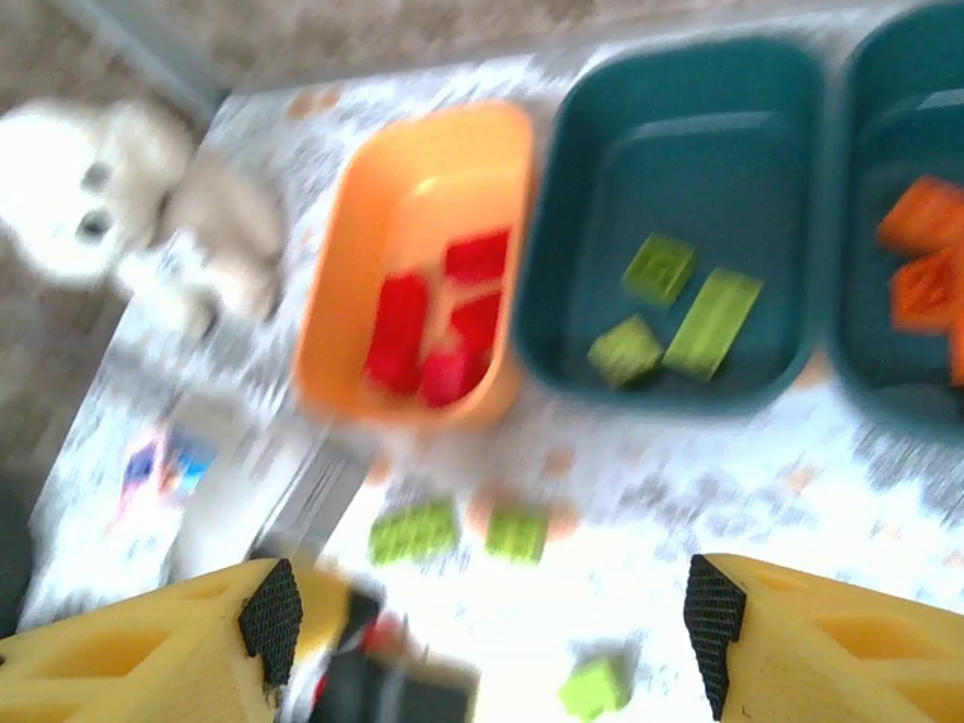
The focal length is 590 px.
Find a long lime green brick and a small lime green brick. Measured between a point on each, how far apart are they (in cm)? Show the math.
Long lime green brick: at (725, 302), depth ≈ 35.7 cm
Small lime green brick: at (657, 274), depth ≈ 37.1 cm
Gap across the image ≈ 4.2 cm
Depth gap = 37.1 - 35.7 = 1.4 cm
Distance = √(gap across the image² + depth gap²) = √(4.2² + 1.4²) = 4.4 cm
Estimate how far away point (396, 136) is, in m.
0.469
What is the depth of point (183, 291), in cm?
54.9
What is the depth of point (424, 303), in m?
0.454
